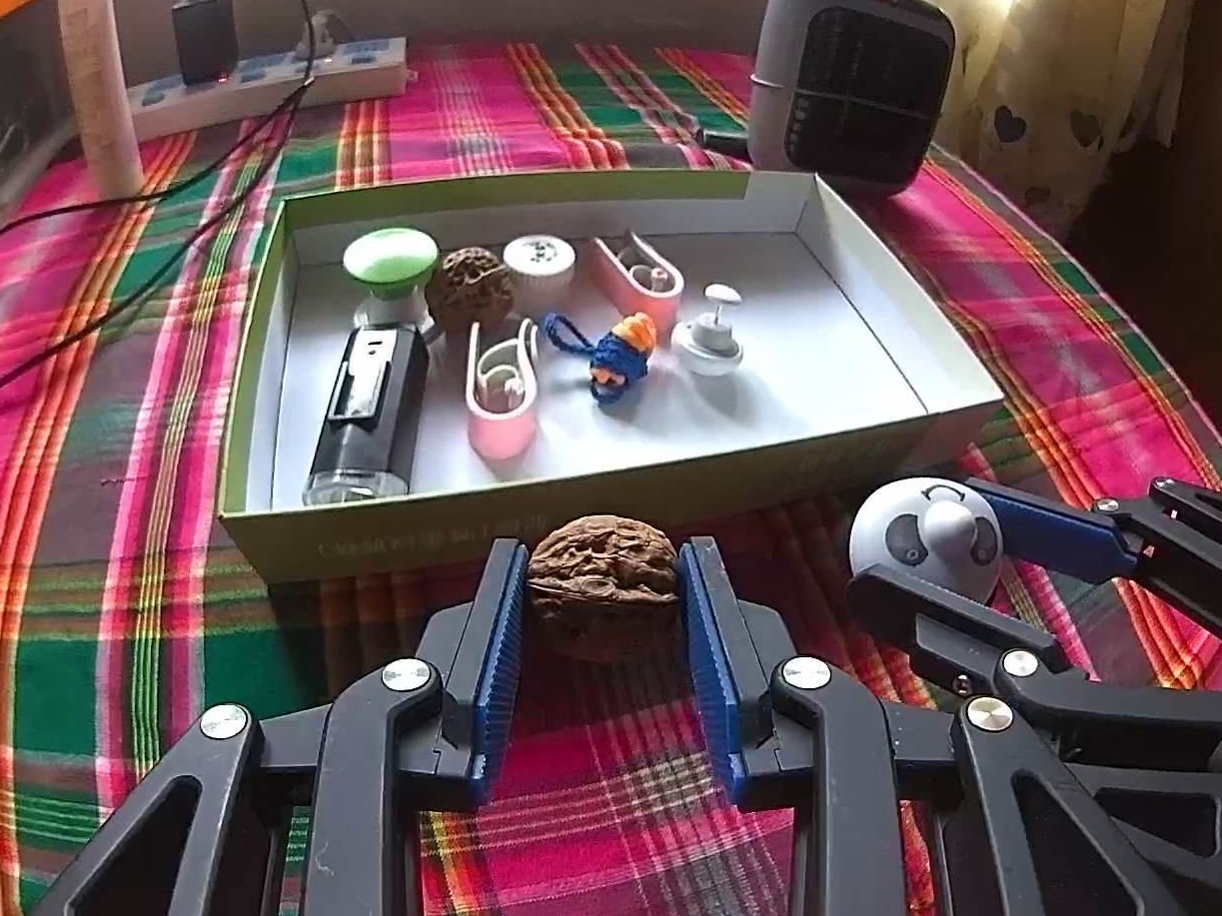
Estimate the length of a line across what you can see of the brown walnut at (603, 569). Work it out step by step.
Actual span ~ 2.8 cm
Edge pixels: (603, 515), (603, 661)
Span in the image = 661 - 515 = 146 px
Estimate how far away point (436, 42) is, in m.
0.476
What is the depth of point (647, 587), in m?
0.108
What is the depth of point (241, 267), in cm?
23.3
